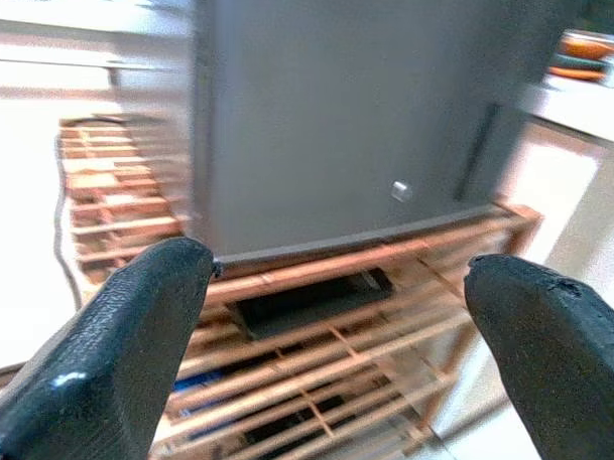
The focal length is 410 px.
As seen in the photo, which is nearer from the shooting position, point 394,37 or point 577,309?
point 577,309

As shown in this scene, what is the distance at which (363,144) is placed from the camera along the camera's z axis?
362 millimetres

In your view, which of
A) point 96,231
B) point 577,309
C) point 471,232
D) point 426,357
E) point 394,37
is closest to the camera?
point 577,309

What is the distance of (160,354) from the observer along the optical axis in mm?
76

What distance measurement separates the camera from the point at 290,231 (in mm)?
370

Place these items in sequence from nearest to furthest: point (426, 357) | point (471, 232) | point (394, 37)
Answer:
point (394, 37) → point (471, 232) → point (426, 357)

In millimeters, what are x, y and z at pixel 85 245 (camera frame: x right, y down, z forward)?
(-226, 15, 413)

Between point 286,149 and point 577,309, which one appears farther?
point 286,149

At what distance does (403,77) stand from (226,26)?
6.28 inches

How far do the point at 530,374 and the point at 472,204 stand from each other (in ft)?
1.508

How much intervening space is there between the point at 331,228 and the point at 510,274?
310 millimetres

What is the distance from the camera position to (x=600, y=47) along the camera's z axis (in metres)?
0.845

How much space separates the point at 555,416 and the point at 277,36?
0.275 metres

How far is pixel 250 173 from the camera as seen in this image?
322 millimetres

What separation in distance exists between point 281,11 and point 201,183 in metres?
0.143

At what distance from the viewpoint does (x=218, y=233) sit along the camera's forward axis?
0.337m

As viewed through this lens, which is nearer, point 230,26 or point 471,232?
point 230,26

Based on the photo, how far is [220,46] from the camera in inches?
10.60

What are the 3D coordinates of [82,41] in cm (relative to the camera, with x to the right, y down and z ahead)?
(-33.4, -28.0, 59.7)

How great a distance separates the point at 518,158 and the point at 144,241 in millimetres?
458

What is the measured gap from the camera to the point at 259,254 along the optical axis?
36.3 centimetres

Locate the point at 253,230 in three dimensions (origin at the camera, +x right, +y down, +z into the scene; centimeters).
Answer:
(-4.6, 0.0, 35.0)

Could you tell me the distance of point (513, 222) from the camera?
56.4cm
